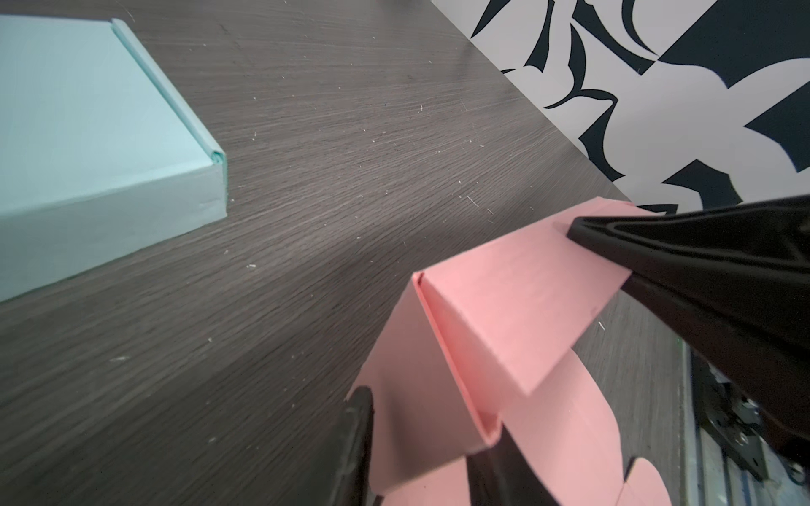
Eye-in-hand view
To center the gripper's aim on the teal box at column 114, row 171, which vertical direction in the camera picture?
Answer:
up
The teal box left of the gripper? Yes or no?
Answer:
yes
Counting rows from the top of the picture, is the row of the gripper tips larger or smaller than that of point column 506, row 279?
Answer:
larger
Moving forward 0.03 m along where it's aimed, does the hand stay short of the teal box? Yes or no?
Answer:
yes
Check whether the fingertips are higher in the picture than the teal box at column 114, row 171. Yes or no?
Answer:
no
